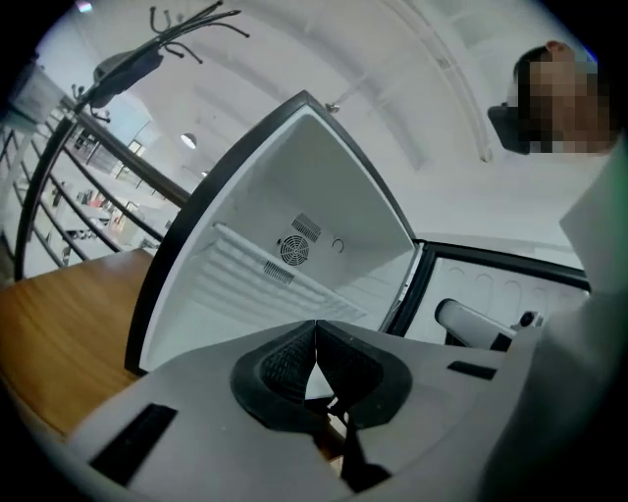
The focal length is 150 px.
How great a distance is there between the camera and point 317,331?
96mm

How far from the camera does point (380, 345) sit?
0.213 ft

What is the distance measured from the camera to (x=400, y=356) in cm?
5.3

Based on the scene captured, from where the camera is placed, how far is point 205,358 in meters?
0.049

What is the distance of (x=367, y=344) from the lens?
0.067 meters

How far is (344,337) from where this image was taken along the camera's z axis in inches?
3.01

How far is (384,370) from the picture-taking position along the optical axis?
0.046 m

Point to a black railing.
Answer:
(36, 184)
